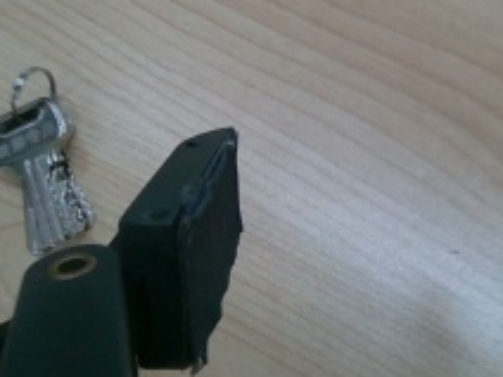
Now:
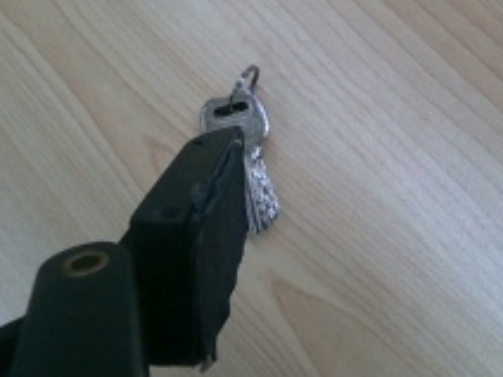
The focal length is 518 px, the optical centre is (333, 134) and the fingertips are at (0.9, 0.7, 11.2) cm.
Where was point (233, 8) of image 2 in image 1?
[30, 29]
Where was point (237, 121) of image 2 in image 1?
[26, 129]
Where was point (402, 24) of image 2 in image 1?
[211, 3]
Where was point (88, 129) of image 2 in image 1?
out of view
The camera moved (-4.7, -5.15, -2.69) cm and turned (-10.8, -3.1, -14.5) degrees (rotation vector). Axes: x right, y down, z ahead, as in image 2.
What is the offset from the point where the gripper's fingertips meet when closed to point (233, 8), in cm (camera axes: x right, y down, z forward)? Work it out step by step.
Match in image 1: (30, 29)
Lens distortion: small
Without the rotation = (30, 29) rotated by (10.8, 3.1, 14.5) degrees = (96, -147)
Disparity in y = -147 - 8 = -155 px
Pixels from centre = -147 - 134 = -281 px
Depth = (focal length * move down - pixels from centre * move ahead) / disparity = (518 * (-5.15) - (-281) * (-2.69)) / (-155) = (-2667.7 - 755.89) / (-155) = -3423.59 / (-155) = 22.1 cm
Right of the camera = (x - centre x) * depth / focal length = (233 - 333) * 22.1 / 518 = -4.3 cm
Down from the camera = (y - centre y) * depth / focal length = (8 - 134) * 22.1 / 518 = -5.4 cm
Offset = (right, down, depth) - fingertips = (-4.3, -5.4, 22.1) - (0.9, 0.7, 11.2) = (-5.2, -6.1, 10.9) cm
Is that point where the fingertips would close? no
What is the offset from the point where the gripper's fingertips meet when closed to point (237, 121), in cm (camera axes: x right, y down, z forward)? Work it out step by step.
Match in image 1: (26, 129)
Lens distortion: small
Without the rotation = (26, 129) rotated by (10.8, 3.1, 14.5) degrees = (76, -42)
Disparity in y = -42 - 121 = -163 px
Pixels from centre = -42 - 134 = -176 px
Depth = (focal length * move down - pixels from centre * move ahead) / disparity = (518 * (-5.15) - (-176) * (-2.69)) / (-163) = (-2667.7 - 473.44) / (-163) = -3141.14 / (-163) = 19.3 cm
Right of the camera = (x - centre x) * depth / focal length = (237 - 333) * 19.3 / 518 = -3.6 cm
Down from the camera = (y - centre y) * depth / focal length = (121 - 134) * 19.3 / 518 = -0.5 cm
Offset = (right, down, depth) - fingertips = (-3.6, -0.5, 19.3) - (0.9, 0.7, 11.2) = (-4.5, -1.2, 8.1) cm
Is that point where the fingertips would close? no
